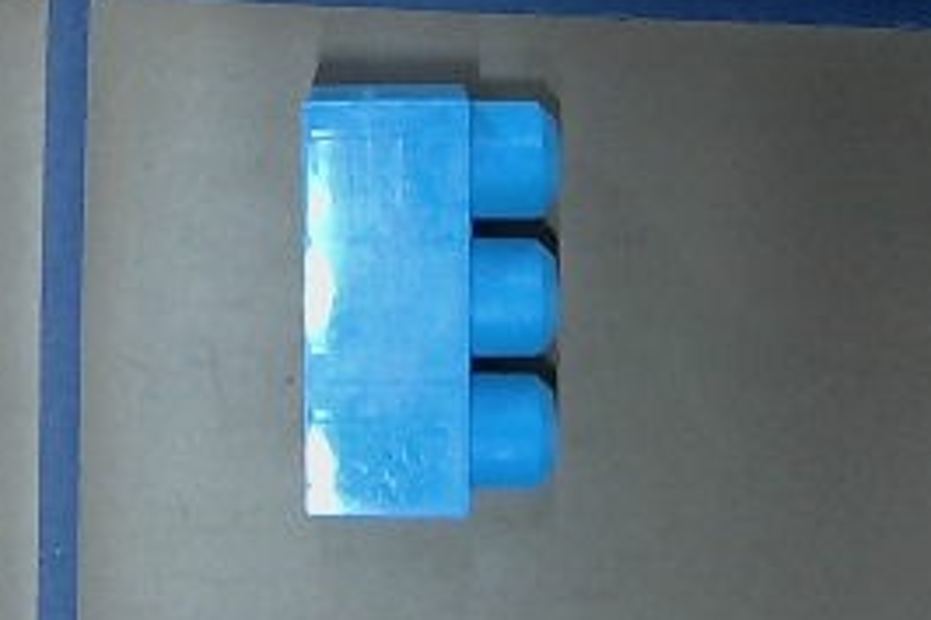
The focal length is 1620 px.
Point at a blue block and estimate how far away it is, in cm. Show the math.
Pixel: (418, 292)
Opposite edges: (430, 89), (430, 516)
Size in the image = 516 − 89 = 427 px
True size ≈ 9.7 cm
Distance from the camera = focal length × true size / size in the image = 1620 × 9.7 / 427 = 36.8 cm
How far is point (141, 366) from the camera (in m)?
0.398
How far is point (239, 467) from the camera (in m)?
0.400
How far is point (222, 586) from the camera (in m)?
0.404
